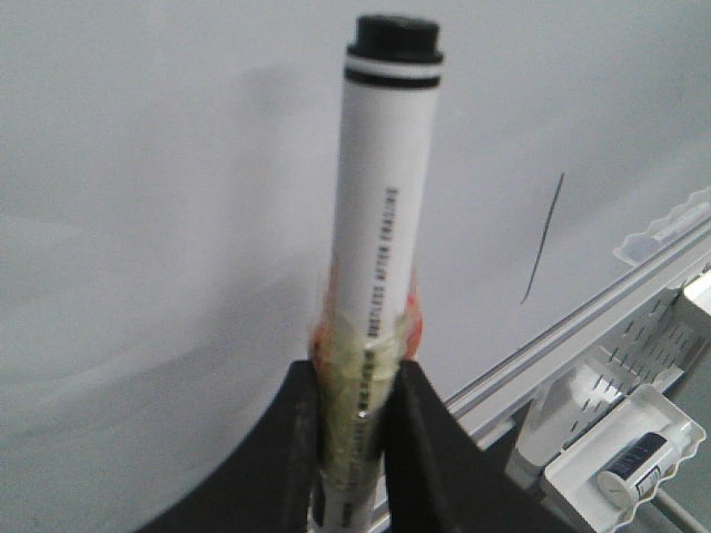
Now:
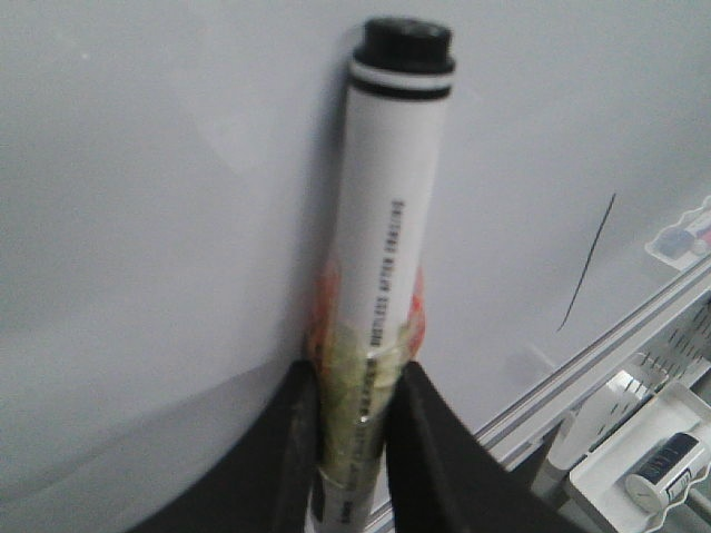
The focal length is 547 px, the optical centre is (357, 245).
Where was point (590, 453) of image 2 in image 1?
[564, 450]
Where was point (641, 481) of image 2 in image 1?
[613, 477]
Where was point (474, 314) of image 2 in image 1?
[443, 273]
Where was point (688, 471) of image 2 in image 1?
[657, 468]
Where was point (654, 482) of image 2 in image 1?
[625, 478]
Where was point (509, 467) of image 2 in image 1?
[482, 444]
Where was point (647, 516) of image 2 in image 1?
[618, 512]
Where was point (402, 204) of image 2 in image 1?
moved
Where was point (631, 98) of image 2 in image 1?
[569, 89]
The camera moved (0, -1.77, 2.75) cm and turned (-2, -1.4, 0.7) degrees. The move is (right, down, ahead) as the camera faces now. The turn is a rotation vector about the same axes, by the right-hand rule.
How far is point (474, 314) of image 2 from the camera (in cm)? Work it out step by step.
In image 1: (443, 273)
Lens distortion: small
Without the rotation = (443, 273) rotated by (2, 1.4, -0.7) degrees = (457, 253)
Parallax in y = 253 - 314 = -61 px
Pixels from centre = 253 - 245 = 8 px
Depth = (focal length * move down - pixels from centre * move ahead) / parallax = (547 * (-1.77) - 8 * 2.75) / (-61) = (-968.19 - 22) / (-61) = -990.19 / (-61) = 16.2 cm
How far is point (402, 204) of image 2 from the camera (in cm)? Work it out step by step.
In image 1: it moved, so can't triangulate
Depth by eye: about 8.1 cm
